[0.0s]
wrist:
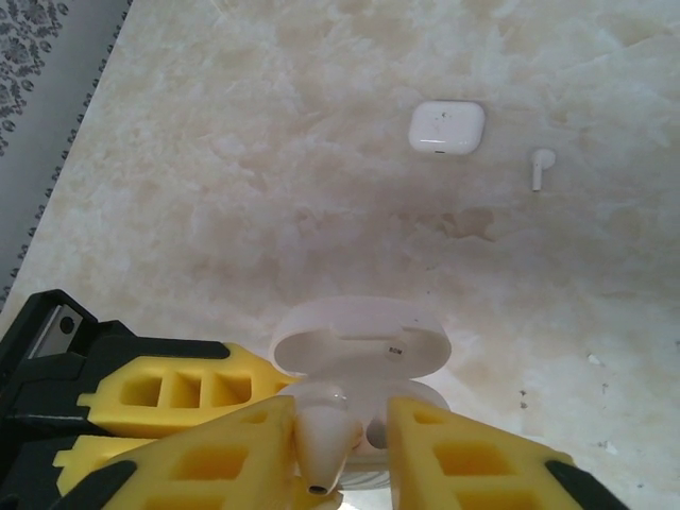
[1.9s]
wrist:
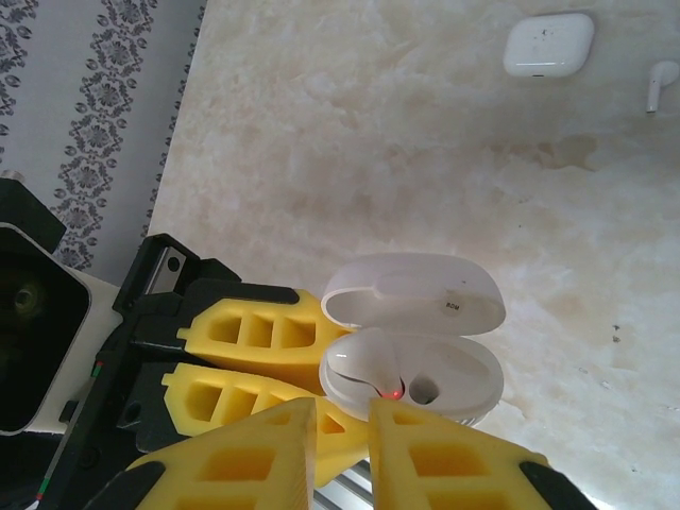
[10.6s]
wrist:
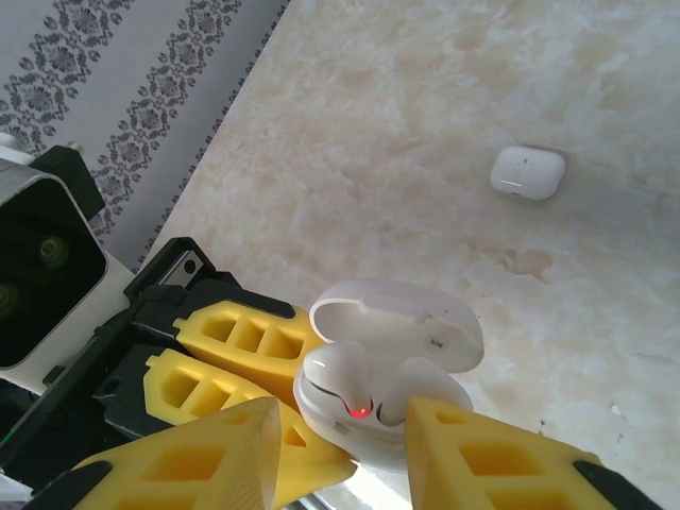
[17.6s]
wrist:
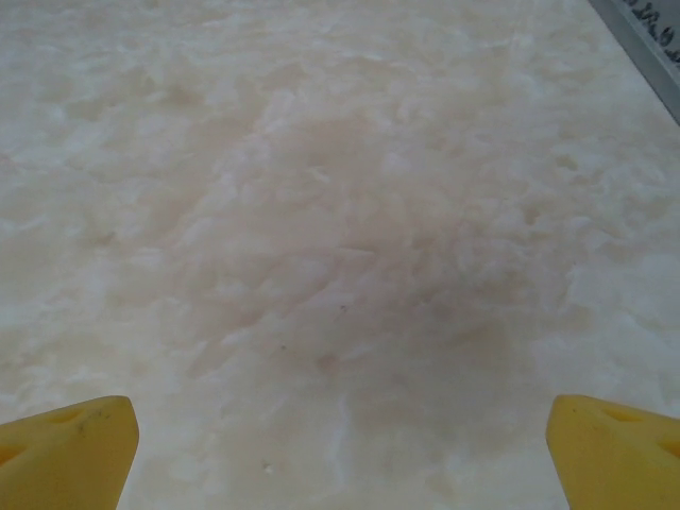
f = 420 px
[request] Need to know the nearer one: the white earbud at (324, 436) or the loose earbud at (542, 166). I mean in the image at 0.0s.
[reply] white earbud
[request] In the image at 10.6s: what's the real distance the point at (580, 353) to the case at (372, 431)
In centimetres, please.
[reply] 28.8
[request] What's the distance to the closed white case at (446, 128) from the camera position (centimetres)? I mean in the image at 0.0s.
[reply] 33.6
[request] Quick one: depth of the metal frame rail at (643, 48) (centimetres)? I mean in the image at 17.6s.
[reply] 32.5
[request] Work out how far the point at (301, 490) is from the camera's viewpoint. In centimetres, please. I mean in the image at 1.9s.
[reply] 6.7
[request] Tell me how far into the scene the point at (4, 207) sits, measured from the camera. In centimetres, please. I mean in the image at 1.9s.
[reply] 10.4
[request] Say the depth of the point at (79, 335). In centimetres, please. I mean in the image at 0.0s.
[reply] 14.6
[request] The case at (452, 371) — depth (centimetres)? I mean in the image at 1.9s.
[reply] 10.2
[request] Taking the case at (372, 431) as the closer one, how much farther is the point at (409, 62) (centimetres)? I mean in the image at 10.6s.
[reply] 40.9
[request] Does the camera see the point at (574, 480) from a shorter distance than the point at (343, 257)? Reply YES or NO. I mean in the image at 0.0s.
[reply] YES
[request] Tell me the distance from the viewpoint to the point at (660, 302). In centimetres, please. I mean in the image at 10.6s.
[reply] 30.7
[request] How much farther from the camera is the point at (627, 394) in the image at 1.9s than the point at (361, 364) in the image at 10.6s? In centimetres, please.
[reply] 17.5
